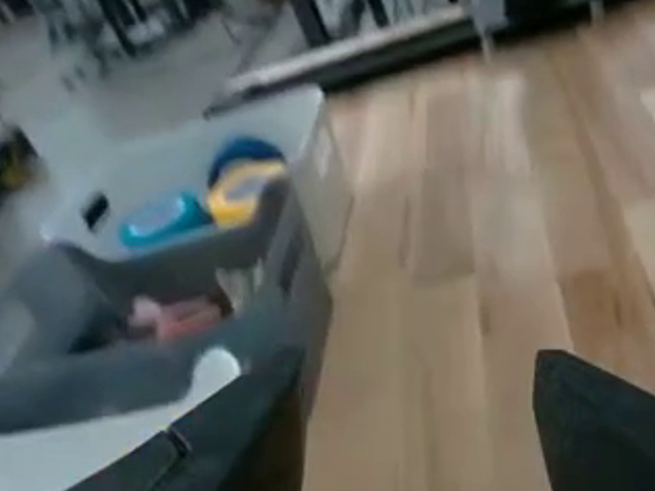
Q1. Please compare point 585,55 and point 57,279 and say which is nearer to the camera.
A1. Point 57,279

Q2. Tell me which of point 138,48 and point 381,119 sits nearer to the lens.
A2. Point 381,119

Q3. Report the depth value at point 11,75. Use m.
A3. 4.666 m

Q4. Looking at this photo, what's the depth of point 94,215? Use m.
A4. 0.531 m

